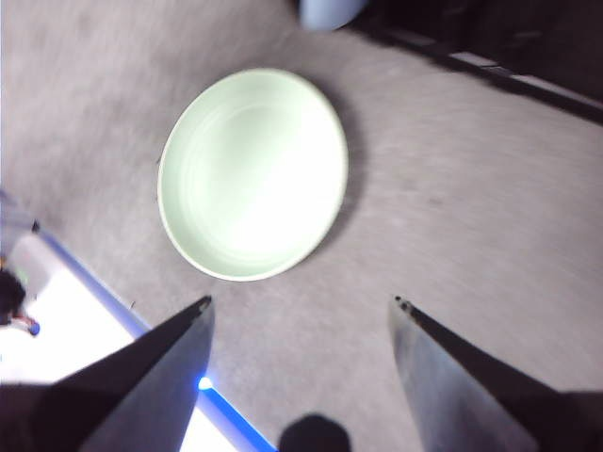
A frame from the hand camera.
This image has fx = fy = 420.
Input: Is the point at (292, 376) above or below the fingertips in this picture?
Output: In the picture, the point at (292, 376) is below the fingertips.
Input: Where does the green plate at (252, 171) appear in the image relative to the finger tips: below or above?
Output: The green plate at (252, 171) appears above the finger tips in the image.
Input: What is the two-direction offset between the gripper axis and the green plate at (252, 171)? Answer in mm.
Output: Move the gripper 54 millimetres to the left and 30 millimetres down.
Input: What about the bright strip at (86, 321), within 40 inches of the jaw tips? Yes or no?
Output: Yes.
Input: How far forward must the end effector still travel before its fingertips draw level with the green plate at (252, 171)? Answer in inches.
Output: That'd be 11.5 inches.
